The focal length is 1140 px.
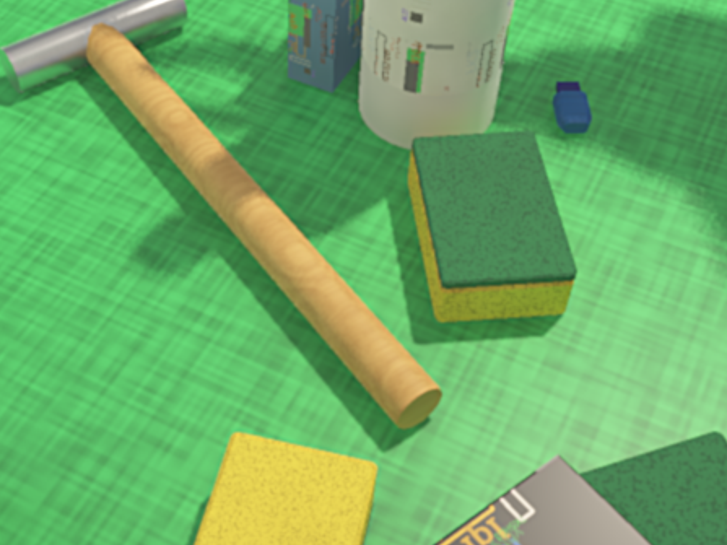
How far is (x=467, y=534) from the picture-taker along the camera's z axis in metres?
0.249

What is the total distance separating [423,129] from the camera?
2.013 ft

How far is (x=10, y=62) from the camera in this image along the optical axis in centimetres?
62.4

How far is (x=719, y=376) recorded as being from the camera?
53.9 centimetres

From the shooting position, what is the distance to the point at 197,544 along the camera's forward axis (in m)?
0.434

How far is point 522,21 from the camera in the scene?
701 millimetres

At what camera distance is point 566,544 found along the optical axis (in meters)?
0.248

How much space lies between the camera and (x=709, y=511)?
0.460m
